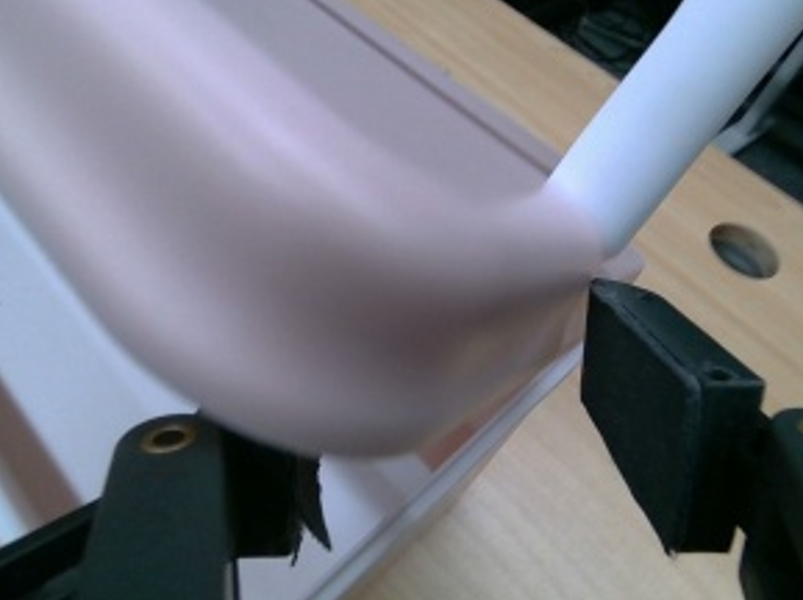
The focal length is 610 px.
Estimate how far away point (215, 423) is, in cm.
7.2
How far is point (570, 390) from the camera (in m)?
0.319
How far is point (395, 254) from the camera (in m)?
0.074
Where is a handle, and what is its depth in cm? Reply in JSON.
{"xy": [615, 148], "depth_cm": 9.7}
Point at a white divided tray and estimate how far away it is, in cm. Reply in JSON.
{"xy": [26, 384], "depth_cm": 16.8}
